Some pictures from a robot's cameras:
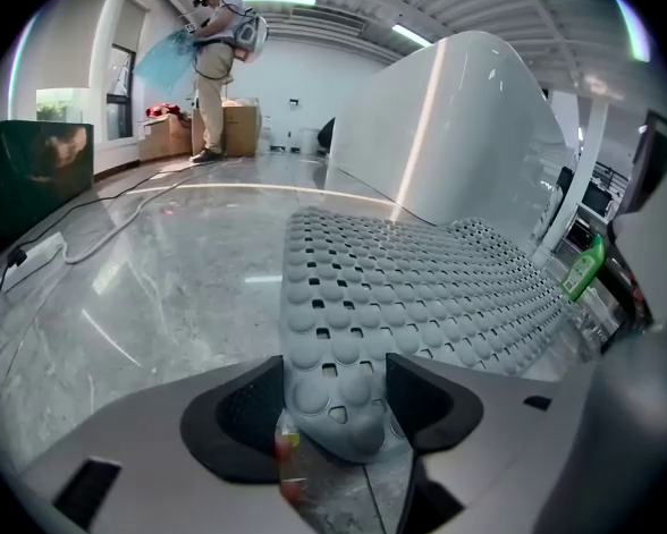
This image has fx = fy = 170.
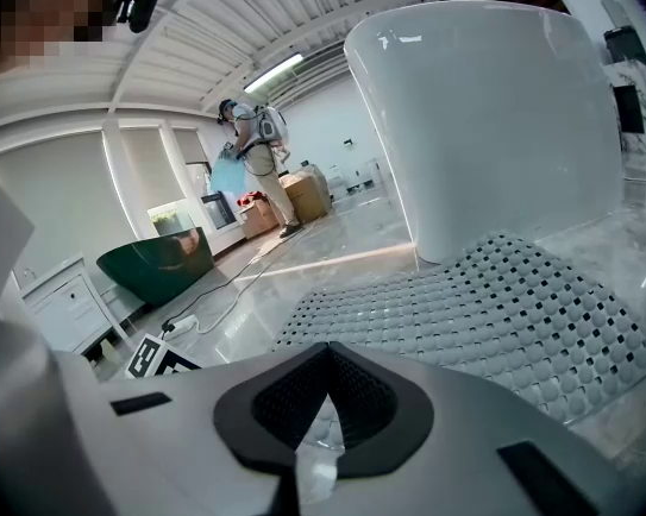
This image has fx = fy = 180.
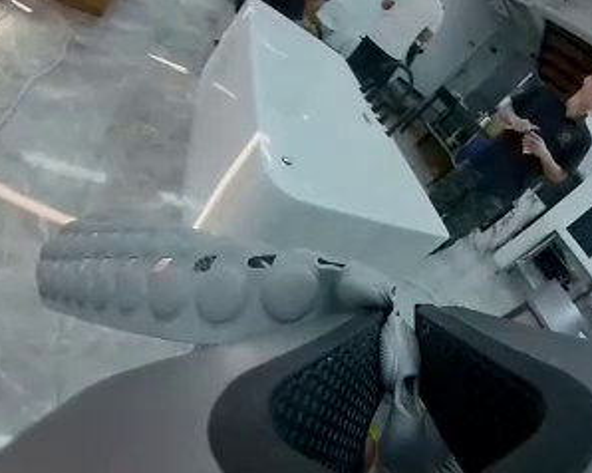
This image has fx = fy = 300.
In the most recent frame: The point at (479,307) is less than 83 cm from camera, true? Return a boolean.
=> false
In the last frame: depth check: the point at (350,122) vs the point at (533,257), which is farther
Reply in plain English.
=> Measured from the camera, the farther of the point at (350,122) and the point at (533,257) is the point at (533,257).
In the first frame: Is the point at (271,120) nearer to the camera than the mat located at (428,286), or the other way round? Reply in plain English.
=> In the depth comparison of the mat located at (428,286) and the point at (271,120), the closer one is the mat located at (428,286).
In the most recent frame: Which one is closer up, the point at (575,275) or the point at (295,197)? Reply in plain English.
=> Of the point at (295,197) and the point at (575,275), the one nearer the lens is the point at (295,197).
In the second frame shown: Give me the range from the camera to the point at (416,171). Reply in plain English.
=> The point at (416,171) appears at a camera distance of 32.5 cm.
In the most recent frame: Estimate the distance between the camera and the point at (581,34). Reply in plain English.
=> The camera is separated from the point at (581,34) by 193.2 cm.
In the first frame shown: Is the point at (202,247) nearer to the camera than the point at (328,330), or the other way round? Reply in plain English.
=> For the point at (328,330) versus the point at (202,247), closer to the camera is the point at (328,330).
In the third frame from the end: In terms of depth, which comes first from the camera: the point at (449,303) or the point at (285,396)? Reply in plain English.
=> Weighing the point at (449,303) against the point at (285,396) for camera distance, the nearer is the point at (285,396).
